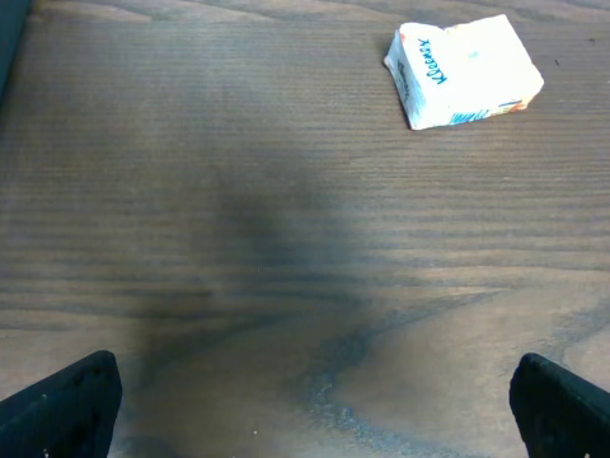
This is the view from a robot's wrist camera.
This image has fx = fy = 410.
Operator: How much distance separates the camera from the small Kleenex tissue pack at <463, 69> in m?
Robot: 0.211 m
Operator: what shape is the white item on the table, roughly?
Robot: rectangular block
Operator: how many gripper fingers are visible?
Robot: two
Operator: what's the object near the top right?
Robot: a small Kleenex tissue pack
